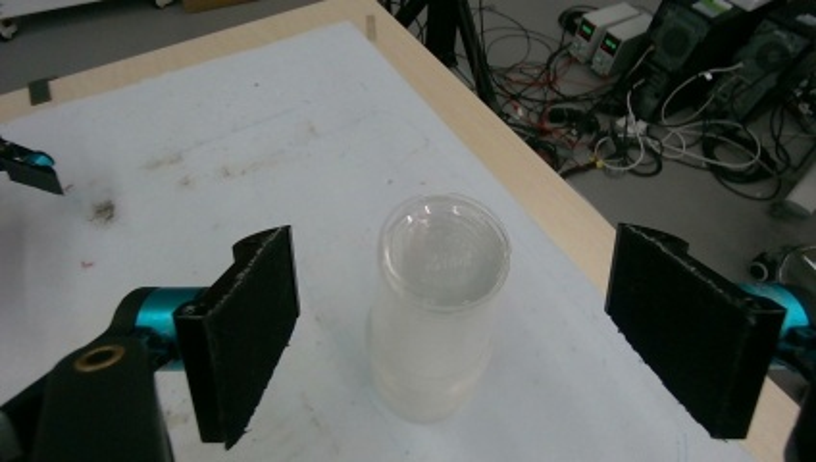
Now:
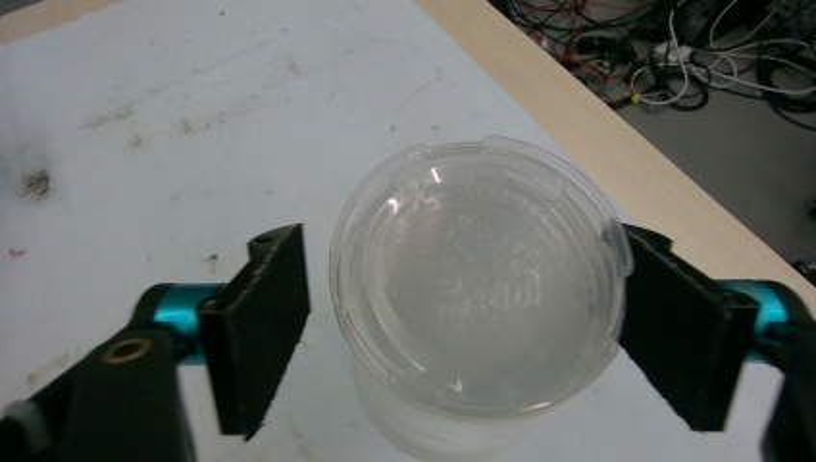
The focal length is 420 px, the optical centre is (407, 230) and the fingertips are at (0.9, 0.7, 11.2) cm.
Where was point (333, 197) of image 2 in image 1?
[342, 232]
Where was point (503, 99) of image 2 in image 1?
[474, 163]
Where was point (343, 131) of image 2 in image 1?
[351, 182]
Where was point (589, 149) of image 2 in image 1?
[540, 205]
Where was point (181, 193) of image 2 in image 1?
[221, 223]
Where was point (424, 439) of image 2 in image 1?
[410, 407]
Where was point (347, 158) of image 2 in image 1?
[353, 203]
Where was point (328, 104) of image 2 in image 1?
[339, 161]
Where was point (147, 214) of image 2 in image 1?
[193, 239]
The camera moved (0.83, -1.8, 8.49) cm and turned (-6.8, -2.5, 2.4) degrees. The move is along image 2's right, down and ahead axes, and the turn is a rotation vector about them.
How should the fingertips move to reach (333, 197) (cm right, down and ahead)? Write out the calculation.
Same point in image 1: (342, 232)
Lens distortion: small
With the camera's turn undone = (342, 232) rotated by (6.8, 2.5, -2.4) degrees = (359, 184)
Parallax in x = 359 − 333 = 26 px
Pixels from centre = 359 − 407 = -48 px
Depth = (focal length × move right − pixels from centre × move ahead) / parallax = (420 × 0.83 − (-48) × 8.49) / 26 = (348.6 − (-407.52)) / 26 = 756.12 / 26 = 29.1 cm
Right of the camera = (x − centre x) × depth / focal length = (333 − 407) × 29.1 / 420 = -5.1 cm
Down from the camera = (y − centre y) × depth / focal length = (197 − 230) × 29.1 / 420 = -2.3 cm
From the fingertips = (right, down, depth) − fingertips = (-5.1, -2.3, 29.1) − (0.9, 0.7, 11.2) = (-6.0, -3.0, 17.9) cm
Between the fingers? no
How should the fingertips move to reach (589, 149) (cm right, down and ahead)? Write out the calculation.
Same point in image 1: (540, 205)
Lens distortion: small
With the camera's turn undone = (540, 205) rotated by (6.8, 2.5, -2.4) degrees = (560, 147)
Parallax in x = 560 − 589 = -29 px
Pixels from centre = 560 − 407 = 153 px
Depth = (focal length × move right − pixels from centre × move ahead) / parallax = (420 × 0.83 − 153 × 8.49) / (-29) = (348.6 − 1298.97) / (-29) = -950.37 / (-29) = 32.8 cm
Right of the camera = (x − centre x) × depth / focal length = (589 − 407) × 32.8 / 420 = 14.2 cm
Down from the camera = (y − centre y) × depth / focal length = (149 − 230) × 32.8 / 420 = -6.3 cm
From the fingertips = (right, down, depth) − fingertips = (14.2, -6.3, 32.8) − (0.9, 0.7, 11.2) = (13.3, -7.0, 21.6) cm
Between the fingers? no
